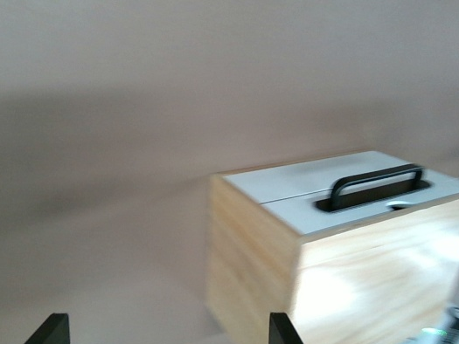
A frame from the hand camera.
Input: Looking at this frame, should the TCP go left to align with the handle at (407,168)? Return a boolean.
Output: false
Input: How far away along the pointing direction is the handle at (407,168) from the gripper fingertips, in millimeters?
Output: 297 millimeters
